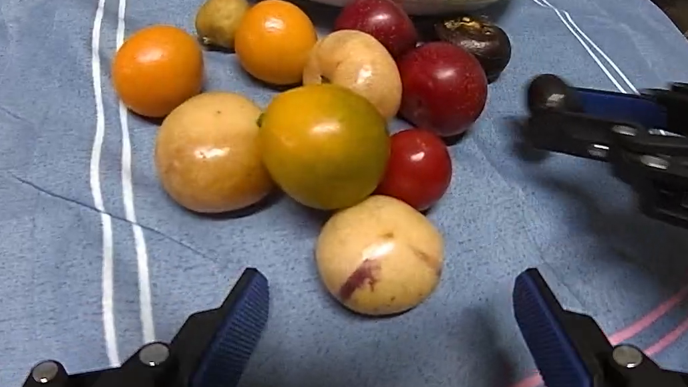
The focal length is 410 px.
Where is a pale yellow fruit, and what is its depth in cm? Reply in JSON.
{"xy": [380, 254], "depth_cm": 11.5}
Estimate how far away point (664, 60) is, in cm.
31.0
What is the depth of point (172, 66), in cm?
13.6
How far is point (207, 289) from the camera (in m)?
0.120
